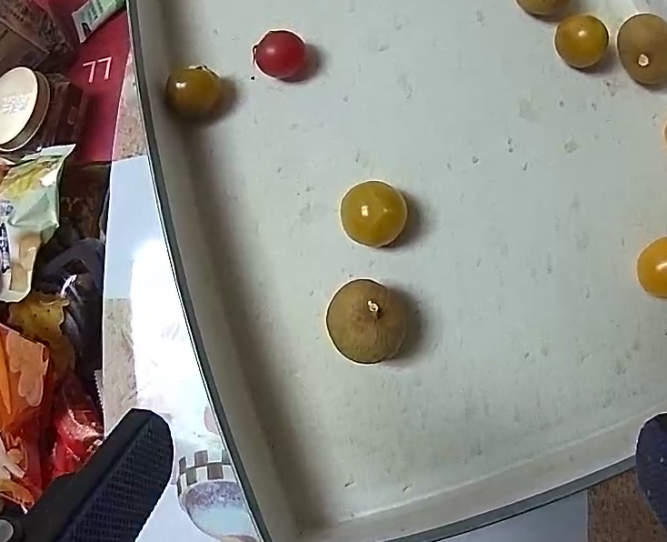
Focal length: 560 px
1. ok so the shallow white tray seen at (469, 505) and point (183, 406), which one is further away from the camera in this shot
Point (183, 406)
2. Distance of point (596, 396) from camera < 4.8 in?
Nope
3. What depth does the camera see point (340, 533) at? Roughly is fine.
7 in
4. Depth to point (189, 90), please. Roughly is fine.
8 in
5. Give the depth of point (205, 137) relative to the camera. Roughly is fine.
9 in
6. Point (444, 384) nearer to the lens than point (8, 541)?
Nope
